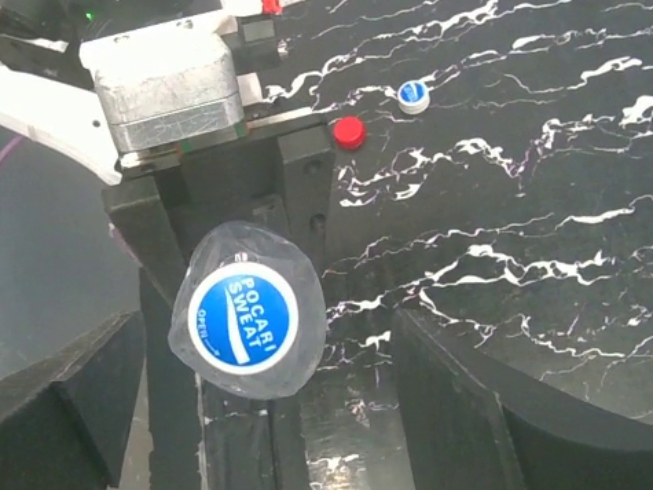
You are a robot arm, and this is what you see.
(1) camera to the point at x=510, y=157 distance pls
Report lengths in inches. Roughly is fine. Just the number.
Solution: 22
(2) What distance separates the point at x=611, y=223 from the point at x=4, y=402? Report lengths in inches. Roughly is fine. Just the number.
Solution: 21
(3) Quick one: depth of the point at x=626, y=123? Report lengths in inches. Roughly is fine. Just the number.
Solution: 22
